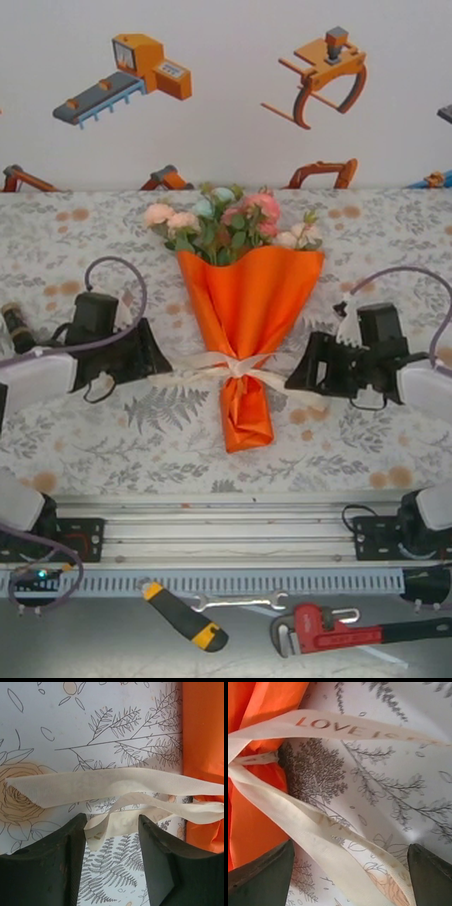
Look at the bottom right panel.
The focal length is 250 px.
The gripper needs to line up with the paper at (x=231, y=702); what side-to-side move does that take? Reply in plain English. About 2.8 inches to the left, I think.
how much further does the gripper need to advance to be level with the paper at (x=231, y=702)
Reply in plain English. Approx. 2.5 inches.
